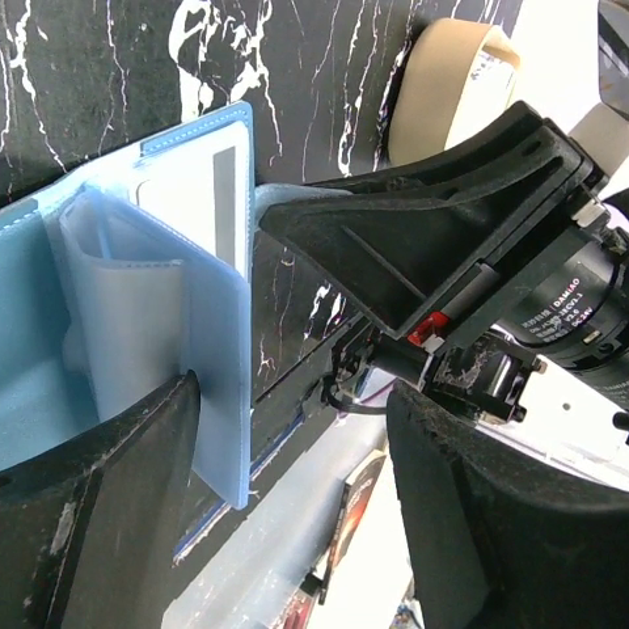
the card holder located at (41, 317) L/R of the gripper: Left
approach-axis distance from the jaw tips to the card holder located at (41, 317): 0.014 metres
